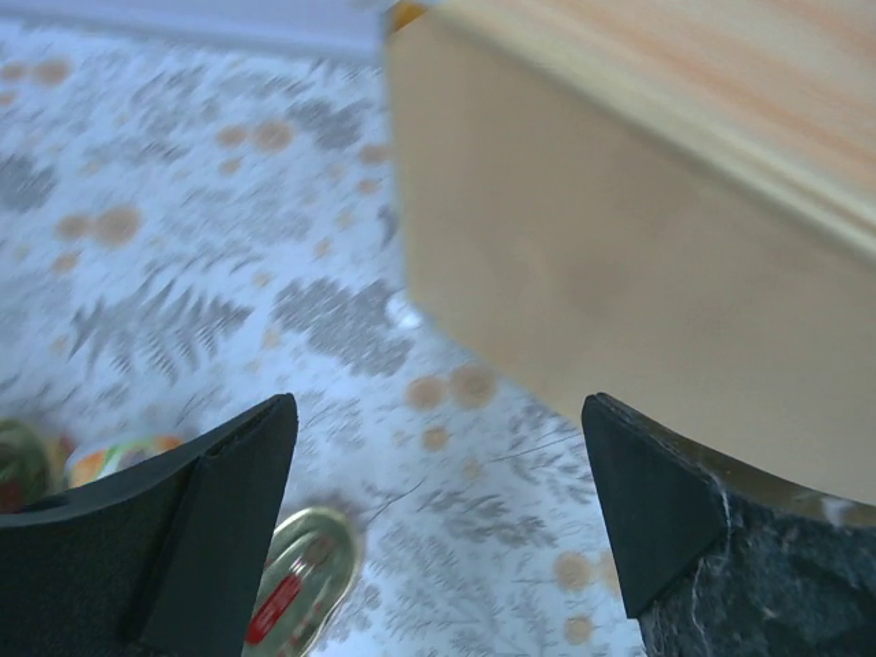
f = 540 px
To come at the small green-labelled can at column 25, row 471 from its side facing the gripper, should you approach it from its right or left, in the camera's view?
Right

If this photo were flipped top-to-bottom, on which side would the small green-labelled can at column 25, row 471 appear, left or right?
Left

